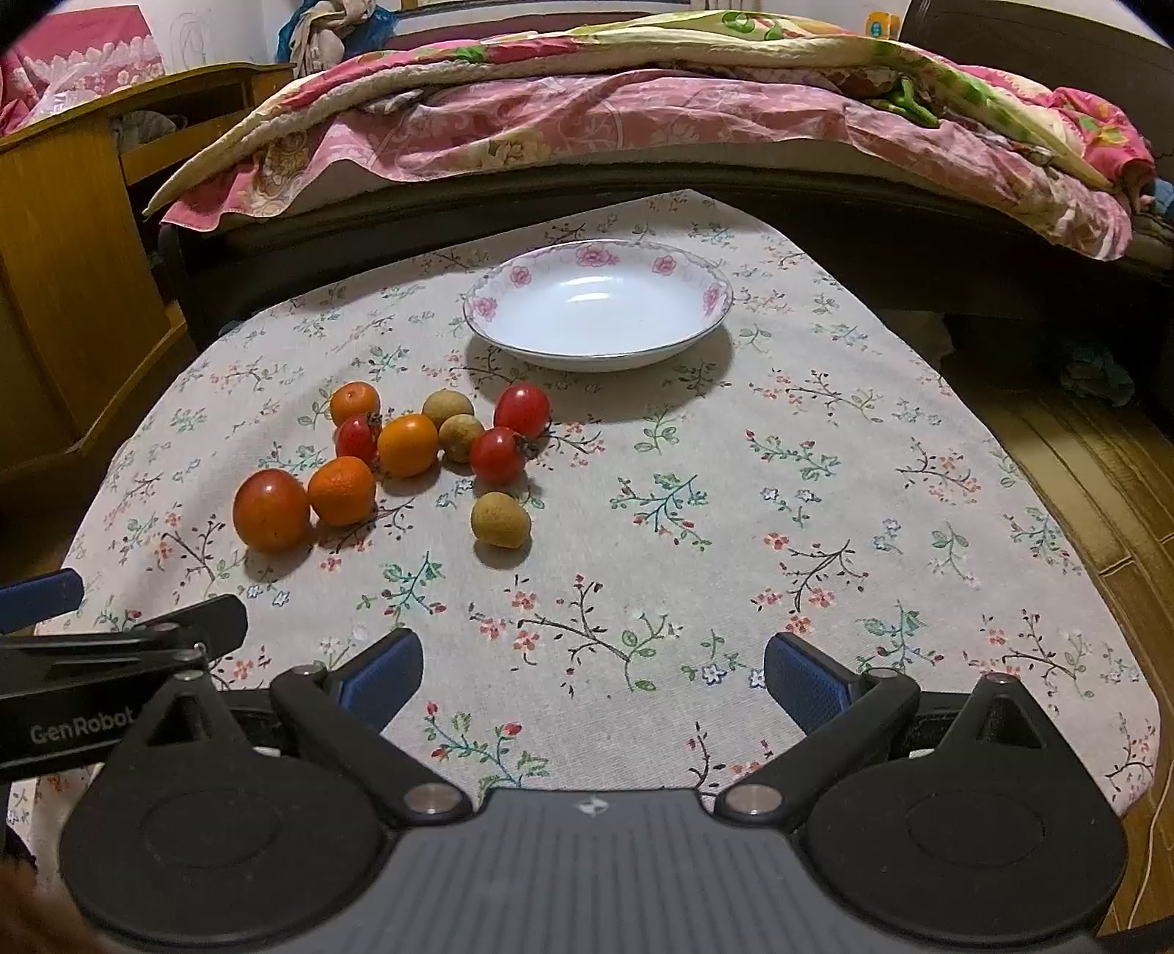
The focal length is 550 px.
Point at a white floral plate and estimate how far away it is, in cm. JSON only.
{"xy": [605, 303], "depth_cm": 39.2}
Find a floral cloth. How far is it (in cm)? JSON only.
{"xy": [792, 475], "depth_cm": 27.6}
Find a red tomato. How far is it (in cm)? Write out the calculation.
Pixel: (523, 409)
Endpoints: (499, 399), (549, 419)
Size in pixels = sqrt((549 - 499)^2 + (419 - 399)^2) = 54 px
Real size ≈ 3.0 cm
Distance from the camera = focal length * real size / size in pixels = 550 * 3.0 / 54 = 30.6 cm
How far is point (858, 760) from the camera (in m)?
0.063
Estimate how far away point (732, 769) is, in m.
0.179
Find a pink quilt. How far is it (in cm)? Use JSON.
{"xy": [478, 127], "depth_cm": 41.5}
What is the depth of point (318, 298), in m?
0.451
